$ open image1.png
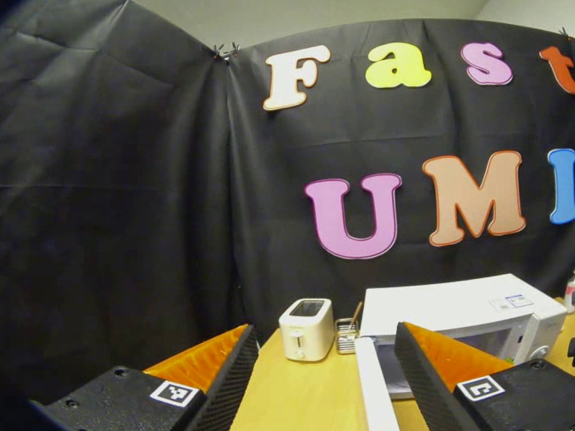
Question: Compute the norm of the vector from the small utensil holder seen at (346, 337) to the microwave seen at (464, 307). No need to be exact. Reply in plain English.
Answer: Best guess: 38 centimeters.

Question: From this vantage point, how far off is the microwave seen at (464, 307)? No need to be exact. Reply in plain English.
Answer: Estimated at 40 centimeters.

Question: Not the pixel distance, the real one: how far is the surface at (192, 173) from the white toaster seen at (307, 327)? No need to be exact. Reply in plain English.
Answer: It comes to 62 centimeters.

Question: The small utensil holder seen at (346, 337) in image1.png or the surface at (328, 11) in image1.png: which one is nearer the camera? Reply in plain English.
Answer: The small utensil holder seen at (346, 337) in image1.png, I think.

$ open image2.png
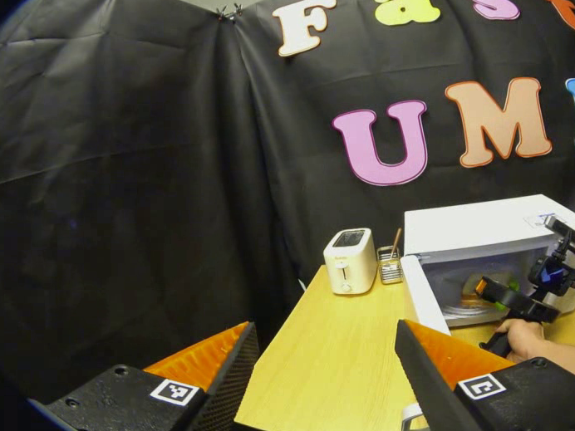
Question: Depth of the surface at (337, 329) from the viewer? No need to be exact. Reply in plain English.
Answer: 59 centimeters or so.

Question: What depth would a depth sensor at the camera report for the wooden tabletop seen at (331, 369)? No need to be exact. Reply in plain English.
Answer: Roughly 46 centimeters.

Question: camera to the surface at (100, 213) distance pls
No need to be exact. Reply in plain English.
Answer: Roughly 46 centimeters.

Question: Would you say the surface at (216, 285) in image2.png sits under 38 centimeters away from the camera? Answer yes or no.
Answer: no

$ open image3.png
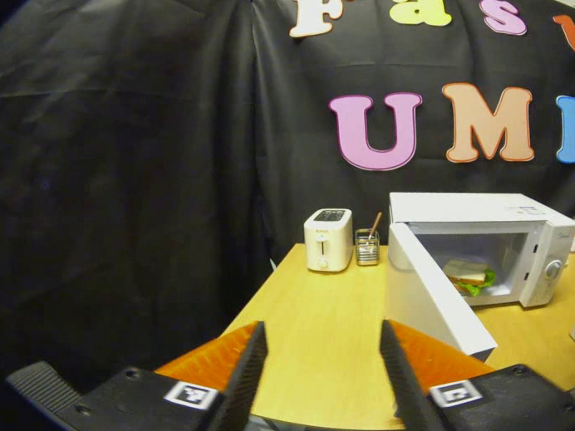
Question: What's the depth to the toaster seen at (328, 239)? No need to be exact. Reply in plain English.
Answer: Estimated at 72 centimeters.

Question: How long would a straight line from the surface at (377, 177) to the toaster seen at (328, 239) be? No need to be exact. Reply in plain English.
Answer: Straight line: 33 centimeters.

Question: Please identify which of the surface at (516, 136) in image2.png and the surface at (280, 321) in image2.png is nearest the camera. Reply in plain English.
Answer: Should be the surface at (516, 136) in image2.png.

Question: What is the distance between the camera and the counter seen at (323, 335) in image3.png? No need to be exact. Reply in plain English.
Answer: Roughly 48 centimeters from the viewpoint.

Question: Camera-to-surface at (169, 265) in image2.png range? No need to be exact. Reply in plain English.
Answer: Somewhere near 59 centimeters.

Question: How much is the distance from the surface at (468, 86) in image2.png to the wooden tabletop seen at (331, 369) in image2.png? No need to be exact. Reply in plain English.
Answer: Just about 95 centimeters.

